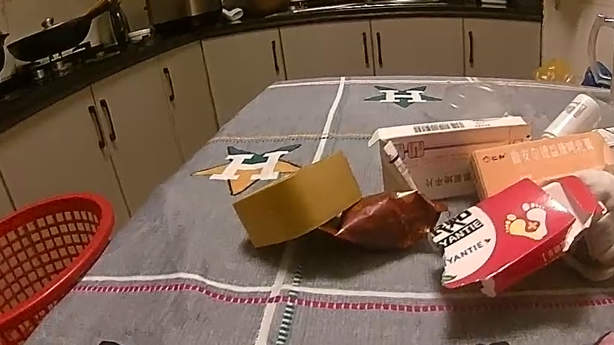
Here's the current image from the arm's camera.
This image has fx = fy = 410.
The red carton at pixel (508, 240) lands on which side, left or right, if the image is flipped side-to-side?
left
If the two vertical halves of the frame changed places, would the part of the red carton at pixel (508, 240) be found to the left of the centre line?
yes
